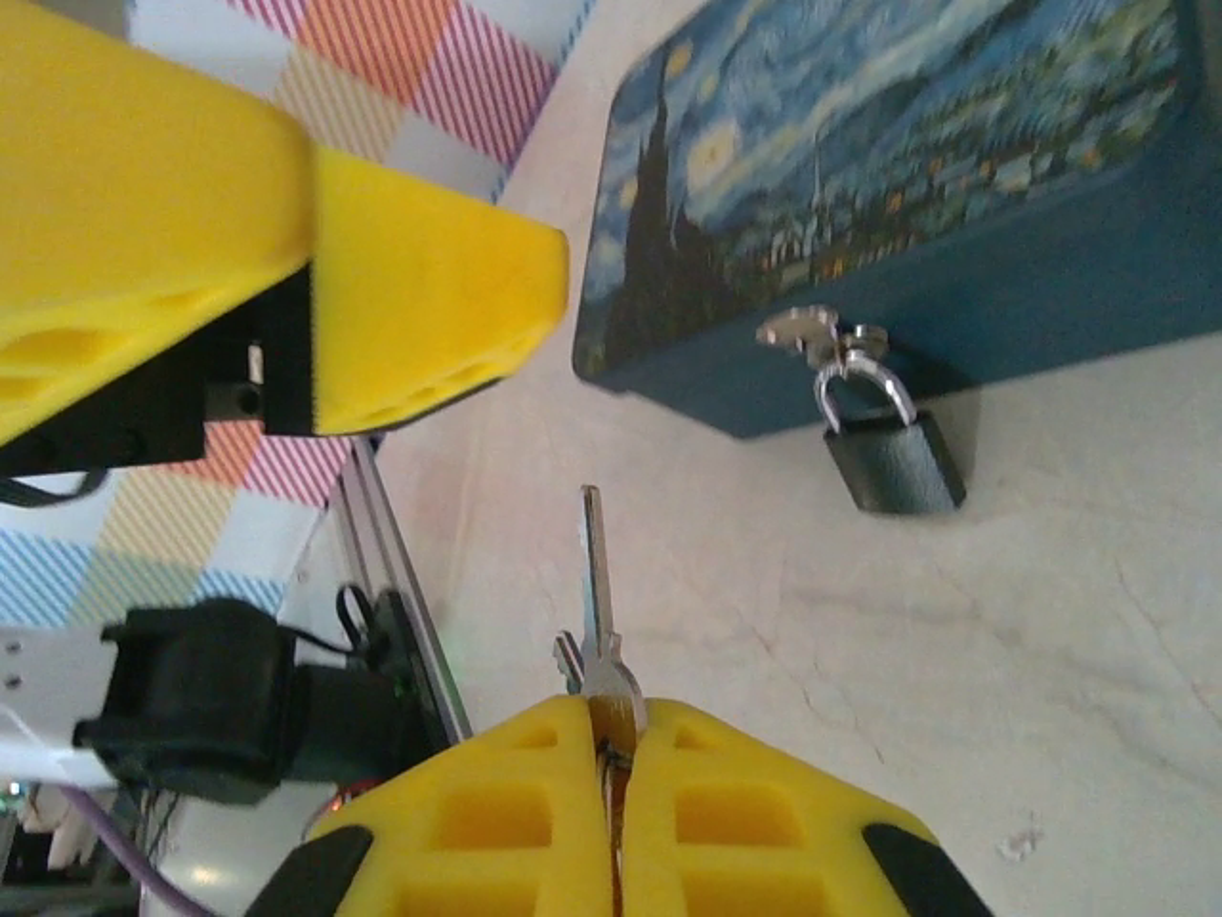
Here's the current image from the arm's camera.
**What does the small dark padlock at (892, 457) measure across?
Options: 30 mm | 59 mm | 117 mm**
30 mm

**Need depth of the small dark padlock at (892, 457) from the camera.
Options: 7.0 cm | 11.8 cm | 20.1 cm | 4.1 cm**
20.1 cm

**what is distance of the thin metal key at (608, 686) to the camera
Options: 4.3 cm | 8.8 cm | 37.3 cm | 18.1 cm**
8.8 cm

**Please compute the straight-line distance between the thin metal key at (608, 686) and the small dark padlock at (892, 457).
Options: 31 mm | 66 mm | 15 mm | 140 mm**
140 mm

